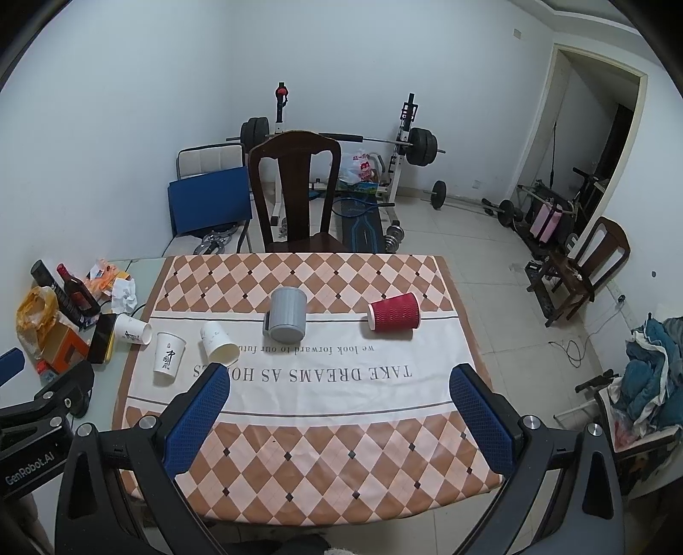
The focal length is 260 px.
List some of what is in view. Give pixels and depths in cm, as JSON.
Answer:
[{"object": "grey mug", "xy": [288, 314], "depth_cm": 54.7}, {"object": "upright white cup", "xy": [170, 352], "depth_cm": 47.6}, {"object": "red cup", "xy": [395, 318], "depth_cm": 59.0}]

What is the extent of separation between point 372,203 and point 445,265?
1386 mm

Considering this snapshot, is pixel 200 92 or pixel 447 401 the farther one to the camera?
pixel 200 92

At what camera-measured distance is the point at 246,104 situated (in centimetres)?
172.7

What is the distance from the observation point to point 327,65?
1.55m

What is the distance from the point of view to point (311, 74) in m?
1.60

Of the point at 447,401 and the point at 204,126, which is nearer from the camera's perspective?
the point at 447,401

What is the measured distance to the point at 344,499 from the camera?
0.38 meters

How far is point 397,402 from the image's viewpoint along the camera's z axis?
1.701ft

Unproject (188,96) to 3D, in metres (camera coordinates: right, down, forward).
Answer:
(-0.891, -1.146, 1.043)

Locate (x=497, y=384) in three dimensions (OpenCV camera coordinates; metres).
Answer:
(0.944, 0.566, 1.301)

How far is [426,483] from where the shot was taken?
0.40 m

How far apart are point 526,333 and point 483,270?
65.3cm

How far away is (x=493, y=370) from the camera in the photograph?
4.472ft

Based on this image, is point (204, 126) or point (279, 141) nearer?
point (279, 141)

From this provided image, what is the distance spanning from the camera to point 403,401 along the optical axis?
0.52 metres

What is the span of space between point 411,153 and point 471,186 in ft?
3.57

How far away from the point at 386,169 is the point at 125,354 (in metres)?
2.42
